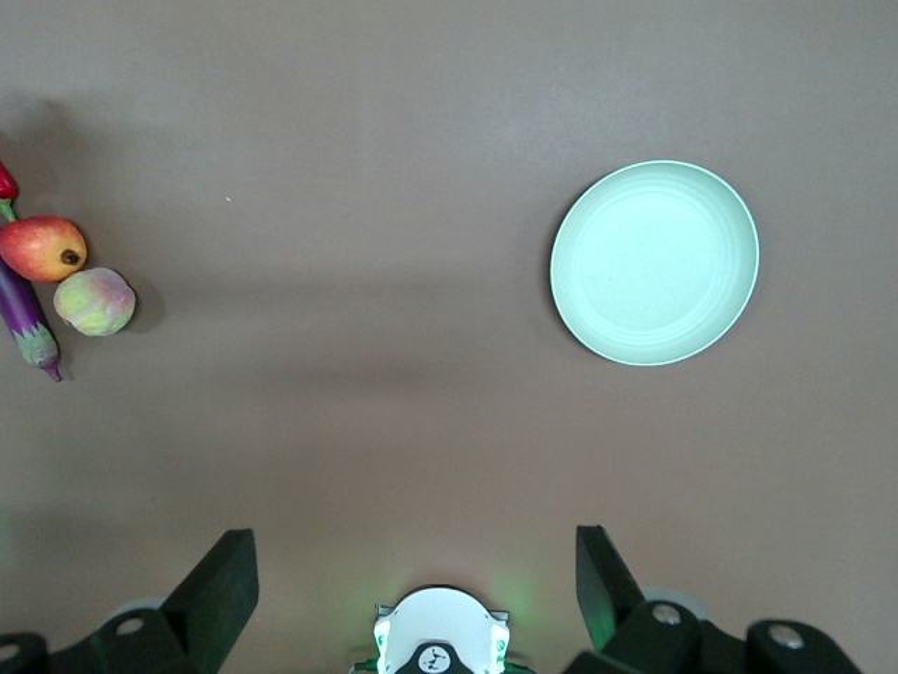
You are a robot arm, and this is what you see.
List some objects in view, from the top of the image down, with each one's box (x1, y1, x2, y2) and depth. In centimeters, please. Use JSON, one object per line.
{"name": "light green plate", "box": [550, 160, 759, 365], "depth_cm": 60.6}
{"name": "purple eggplant", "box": [0, 258, 62, 382], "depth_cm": 64.1}
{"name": "green and pink ball", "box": [53, 268, 136, 336], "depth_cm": 60.2}

